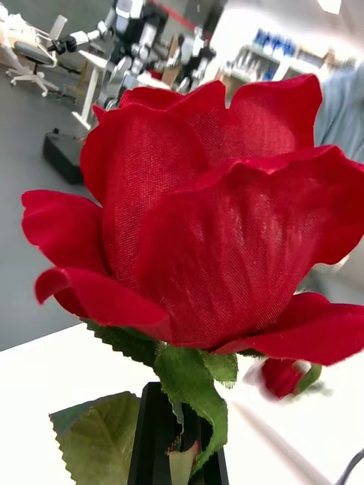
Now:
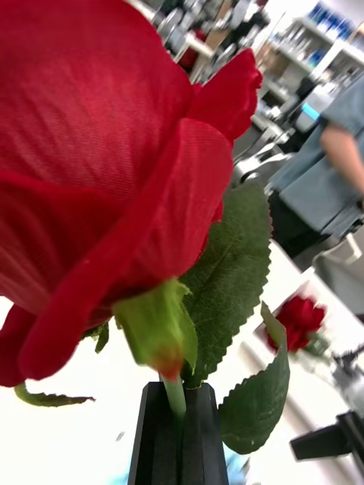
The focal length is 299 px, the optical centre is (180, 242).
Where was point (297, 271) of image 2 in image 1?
hidden
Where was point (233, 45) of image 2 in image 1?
[186, 79]
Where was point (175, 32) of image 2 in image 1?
[128, 77]
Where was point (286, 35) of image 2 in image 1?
[236, 62]
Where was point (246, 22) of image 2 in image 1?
[196, 56]
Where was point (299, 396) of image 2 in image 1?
[305, 445]
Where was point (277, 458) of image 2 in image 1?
out of view
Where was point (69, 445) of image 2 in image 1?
out of view
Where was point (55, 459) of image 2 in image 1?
out of view
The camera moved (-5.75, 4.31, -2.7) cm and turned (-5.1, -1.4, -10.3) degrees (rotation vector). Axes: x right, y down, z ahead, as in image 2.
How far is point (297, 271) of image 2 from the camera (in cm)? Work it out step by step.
In image 1: hidden, so can't triangulate
Depth by eye ≈ 97.5 cm
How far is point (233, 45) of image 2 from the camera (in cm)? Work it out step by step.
In image 1: (186, 79)
Lens distortion: small
Without the rotation = (186, 79) rotated by (5.1, 1.4, 10.3) degrees = (227, 47)
Disparity in x = 227 − 233 = -6 px, too small to triangulate
Depth by eye ≈ 322.9 cm
